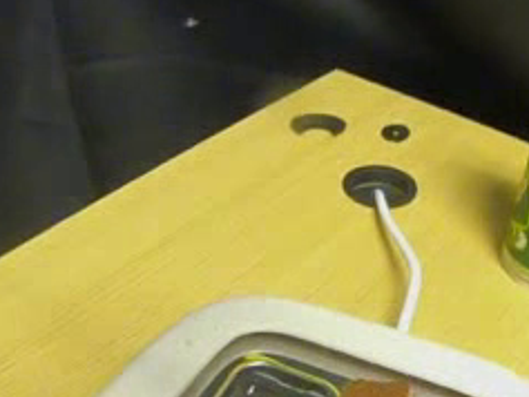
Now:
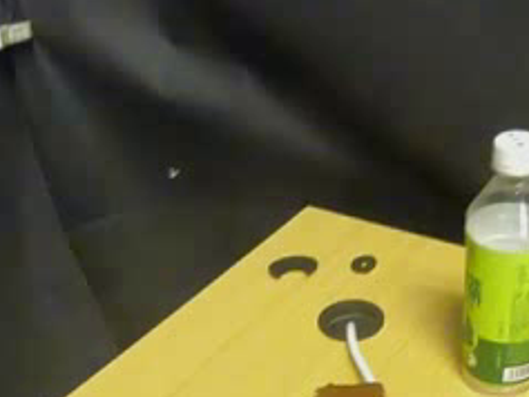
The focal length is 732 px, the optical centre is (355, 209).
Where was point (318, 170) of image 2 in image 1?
[354, 34]
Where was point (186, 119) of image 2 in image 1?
out of view
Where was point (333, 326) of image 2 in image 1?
[360, 191]
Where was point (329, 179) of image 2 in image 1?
[364, 46]
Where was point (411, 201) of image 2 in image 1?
[453, 79]
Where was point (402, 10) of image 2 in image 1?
out of view
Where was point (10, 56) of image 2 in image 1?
out of view
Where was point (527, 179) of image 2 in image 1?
out of view
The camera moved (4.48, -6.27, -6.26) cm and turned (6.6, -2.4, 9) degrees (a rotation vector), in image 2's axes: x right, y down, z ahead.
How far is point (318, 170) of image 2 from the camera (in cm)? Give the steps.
In image 1: (354, 34)
Lens distortion: too large to triangulate
Estimated depth ≈ 78.1 cm
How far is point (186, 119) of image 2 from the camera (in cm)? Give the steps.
In image 1: out of view, so can't triangulate
Estimated depth ≈ 80.7 cm
